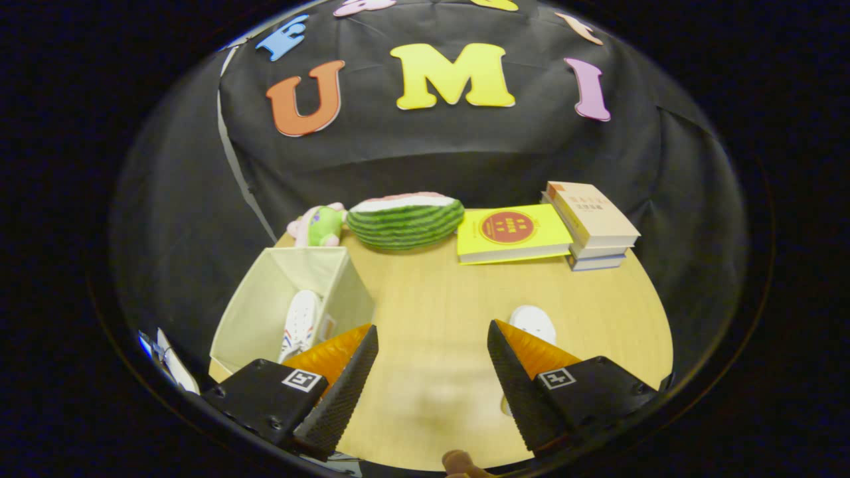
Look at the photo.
Guess how far the yellow book at <512, 234> is from the lens. Roughly is fine. 478 millimeters
Before I go further, how long is the watermelon-slice toy at <404, 221>? Roughly is fine. 281 millimeters
